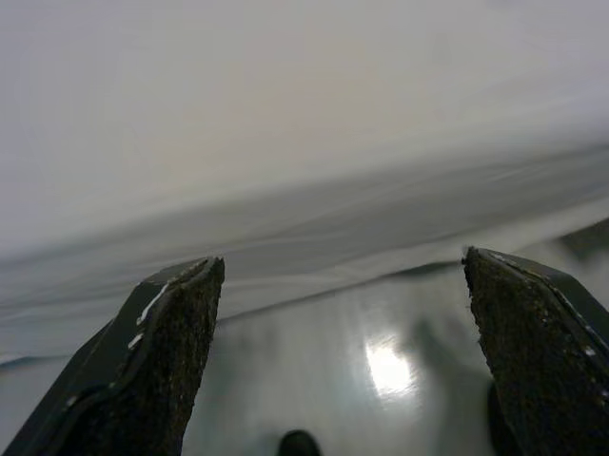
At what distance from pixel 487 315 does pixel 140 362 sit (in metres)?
0.078

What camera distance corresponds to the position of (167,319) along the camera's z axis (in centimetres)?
7.2

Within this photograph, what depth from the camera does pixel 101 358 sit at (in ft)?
0.202

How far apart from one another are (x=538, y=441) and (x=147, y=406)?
0.239 feet

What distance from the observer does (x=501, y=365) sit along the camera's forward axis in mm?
86

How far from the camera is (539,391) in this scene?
0.233 ft

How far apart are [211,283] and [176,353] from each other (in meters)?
0.025

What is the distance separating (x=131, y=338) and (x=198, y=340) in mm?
28

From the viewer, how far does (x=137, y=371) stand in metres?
0.062

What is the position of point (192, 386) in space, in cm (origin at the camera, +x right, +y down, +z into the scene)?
(-2.6, 3.6, 8.8)

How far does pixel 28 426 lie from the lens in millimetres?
56

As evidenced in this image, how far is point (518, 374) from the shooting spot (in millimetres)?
79

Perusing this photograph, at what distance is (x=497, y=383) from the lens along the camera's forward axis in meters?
0.090

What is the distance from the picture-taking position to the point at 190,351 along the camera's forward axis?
8.5 cm

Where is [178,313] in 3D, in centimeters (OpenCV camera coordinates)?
(-2.6, 1.7, 7.7)

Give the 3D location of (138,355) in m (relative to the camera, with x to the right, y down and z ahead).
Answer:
(-0.028, 0.021, 0.063)

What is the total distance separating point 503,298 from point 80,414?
0.082 metres
